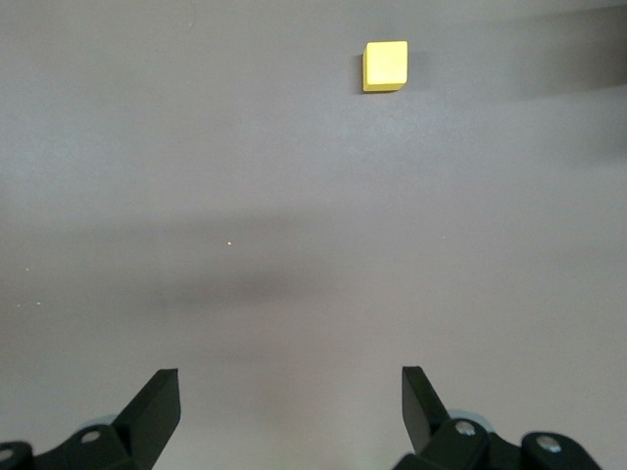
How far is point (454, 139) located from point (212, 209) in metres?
0.35

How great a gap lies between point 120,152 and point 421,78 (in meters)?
0.43

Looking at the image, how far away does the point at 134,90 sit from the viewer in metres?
0.52

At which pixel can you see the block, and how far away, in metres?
(384, 66), 0.465 metres

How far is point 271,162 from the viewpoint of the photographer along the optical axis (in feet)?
1.75

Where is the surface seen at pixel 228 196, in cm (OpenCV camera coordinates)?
(-12.5, -5.8, 54.2)

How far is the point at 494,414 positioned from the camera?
0.60m

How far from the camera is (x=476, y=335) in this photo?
22.59 inches

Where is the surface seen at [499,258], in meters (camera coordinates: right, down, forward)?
(0.267, 0.031, 0.551)

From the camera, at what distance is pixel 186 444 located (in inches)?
24.44

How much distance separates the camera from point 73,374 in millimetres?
600

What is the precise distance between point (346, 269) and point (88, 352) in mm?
426

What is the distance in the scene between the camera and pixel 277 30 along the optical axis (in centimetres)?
50.0

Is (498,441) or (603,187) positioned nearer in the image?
(498,441)

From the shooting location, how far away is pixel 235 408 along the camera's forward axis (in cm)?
60.6

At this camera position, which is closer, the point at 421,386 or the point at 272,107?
the point at 421,386

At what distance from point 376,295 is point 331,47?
0.35m

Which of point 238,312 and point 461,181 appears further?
point 238,312
